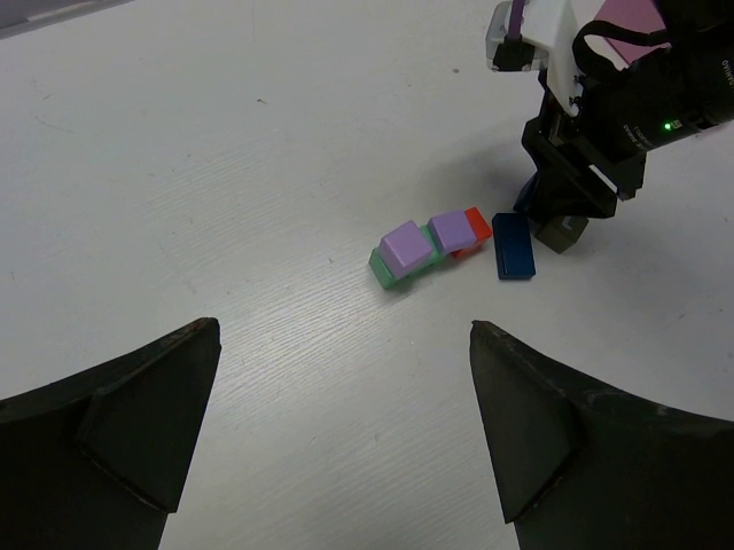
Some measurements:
1. which of point column 205, row 484 and point column 139, row 147 does the camera see from farther away
point column 139, row 147
2. How far are point column 205, row 484 and point column 400, row 427 from each other, in millimeters?
152
3. Estimate, in the real 3D scene, the distance from point column 263, row 30 to point column 301, row 400. Give it in millimeters.
375
4. Does point column 263, row 30 or point column 184, row 502 sit farther from the camera?
point column 263, row 30
5. Give the depth of point column 400, row 427 relative to the camera. Give it in millimeters.
356
6. What's the distance from my viewpoint to point column 141, row 160, in millimeters?
406
7. Depth of point column 301, row 400 from the viewer, in millimeters?
355
